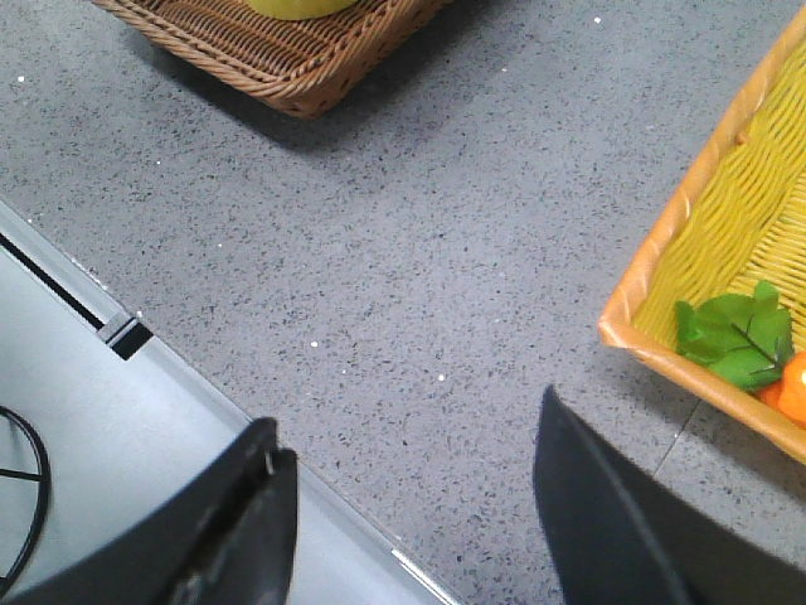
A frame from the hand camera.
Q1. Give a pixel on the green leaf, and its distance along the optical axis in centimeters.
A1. [738, 334], 27.5 cm

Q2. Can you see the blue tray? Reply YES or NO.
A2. NO

